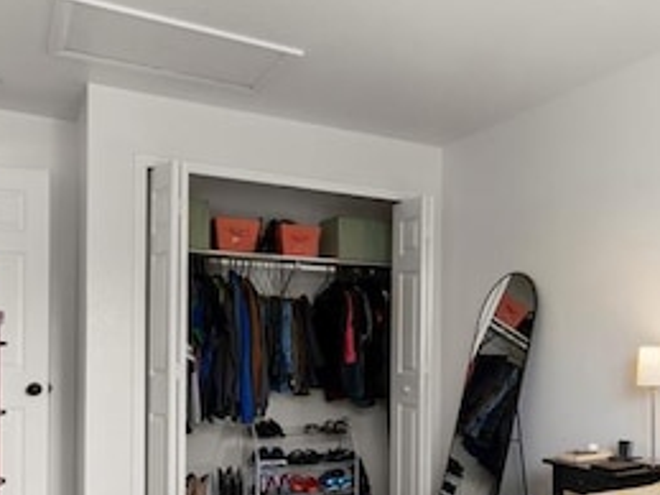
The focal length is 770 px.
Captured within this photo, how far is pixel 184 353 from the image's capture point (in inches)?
158

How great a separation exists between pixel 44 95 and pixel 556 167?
2.64 meters

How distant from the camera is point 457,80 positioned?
3792mm

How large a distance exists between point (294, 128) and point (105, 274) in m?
1.30

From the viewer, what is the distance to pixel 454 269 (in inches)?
188

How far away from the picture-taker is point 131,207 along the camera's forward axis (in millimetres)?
4231

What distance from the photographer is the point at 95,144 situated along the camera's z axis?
420 cm

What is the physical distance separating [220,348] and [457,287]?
1.44m

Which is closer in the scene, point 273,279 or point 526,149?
point 526,149

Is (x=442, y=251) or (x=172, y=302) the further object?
(x=442, y=251)

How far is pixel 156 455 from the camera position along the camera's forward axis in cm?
406

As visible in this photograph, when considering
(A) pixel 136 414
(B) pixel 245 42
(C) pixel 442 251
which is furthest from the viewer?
(C) pixel 442 251

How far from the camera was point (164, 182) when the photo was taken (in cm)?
415

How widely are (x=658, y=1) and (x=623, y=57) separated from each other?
554 mm

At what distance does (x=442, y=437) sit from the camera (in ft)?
15.3

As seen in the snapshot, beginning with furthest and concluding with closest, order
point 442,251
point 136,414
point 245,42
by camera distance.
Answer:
point 442,251
point 136,414
point 245,42

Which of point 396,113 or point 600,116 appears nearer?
point 600,116

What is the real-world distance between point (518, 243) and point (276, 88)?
1473 millimetres

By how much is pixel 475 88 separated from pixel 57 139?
7.95 feet

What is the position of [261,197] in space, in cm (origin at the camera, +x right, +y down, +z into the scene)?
(-40, -30, 522)

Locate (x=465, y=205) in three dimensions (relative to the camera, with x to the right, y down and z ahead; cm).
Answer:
(84, -25, 472)

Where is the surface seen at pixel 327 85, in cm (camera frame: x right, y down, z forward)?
(2, -78, 400)

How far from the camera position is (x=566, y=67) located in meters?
3.52
